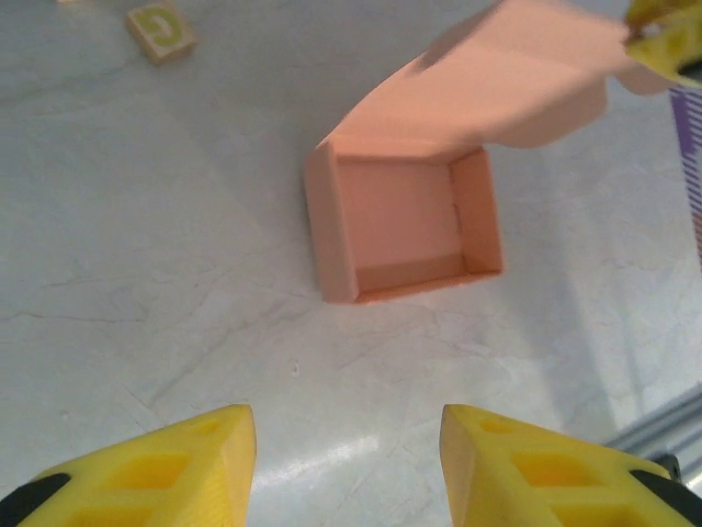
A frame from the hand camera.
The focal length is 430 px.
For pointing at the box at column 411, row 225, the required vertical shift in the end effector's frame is down.
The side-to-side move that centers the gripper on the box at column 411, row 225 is 2.2 inches to the right.
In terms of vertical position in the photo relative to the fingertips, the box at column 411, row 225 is further up.
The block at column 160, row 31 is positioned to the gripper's left.
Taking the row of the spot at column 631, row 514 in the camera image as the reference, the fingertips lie above it.
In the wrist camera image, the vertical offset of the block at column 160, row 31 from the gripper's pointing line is 3.4 inches up.
